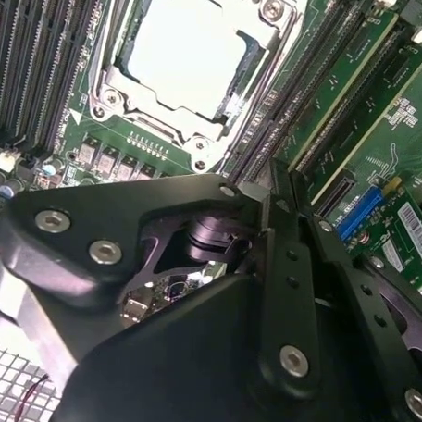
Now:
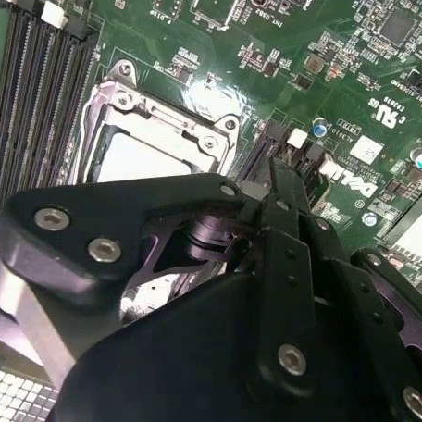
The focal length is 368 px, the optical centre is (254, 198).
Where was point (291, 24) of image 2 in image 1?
out of view
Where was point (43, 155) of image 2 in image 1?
[62, 27]
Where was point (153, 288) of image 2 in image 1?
hidden
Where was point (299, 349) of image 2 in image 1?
on the gripper
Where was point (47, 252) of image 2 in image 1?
on the gripper
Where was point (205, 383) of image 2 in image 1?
on the gripper
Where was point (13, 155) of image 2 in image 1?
[24, 26]
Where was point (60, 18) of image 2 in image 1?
out of view
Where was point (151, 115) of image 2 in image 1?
out of view
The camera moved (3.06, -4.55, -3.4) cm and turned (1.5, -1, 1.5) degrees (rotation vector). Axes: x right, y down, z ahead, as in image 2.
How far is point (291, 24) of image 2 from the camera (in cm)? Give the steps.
In image 1: out of view, so can't triangulate
Depth by eye ≈ 16.0 cm
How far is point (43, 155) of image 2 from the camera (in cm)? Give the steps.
In image 1: (62, 27)
Lens distortion: small
Without the rotation = (62, 27) rotated by (-1.5, 1, -1.5) degrees = (68, 45)
Shift in y = 45 - 155 = -110 px
Pixels from centre = 45 - 198 = -153 px
Depth = (focal length × move down - pixels from centre × move ahead) / shift = (368 × (-4.55) - (-153) × (-3.4)) / (-110) = (-1674.4 - 520.2) / (-110) = -2194.6 / (-110) = 20.0 cm
